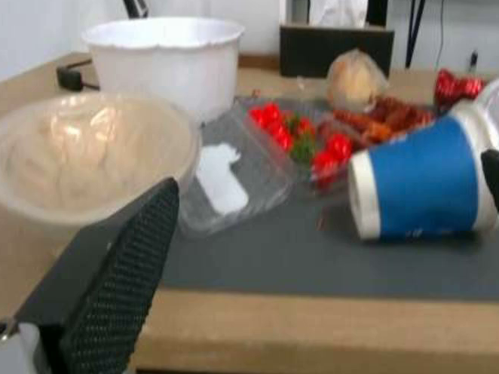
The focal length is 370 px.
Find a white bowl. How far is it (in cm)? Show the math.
Position in the image: (180, 59)
Edges: (91, 54), (236, 75)
Apparent span = √((236 - 91)² + (75 - 54)²) = 147 px
True span ≈ 18.4 cm
Depth = focal length × true span / apparent span = 370 × 18.4 / 147 = 46.3 cm
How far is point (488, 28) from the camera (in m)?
2.87
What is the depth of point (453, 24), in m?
2.86
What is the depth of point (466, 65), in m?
2.88
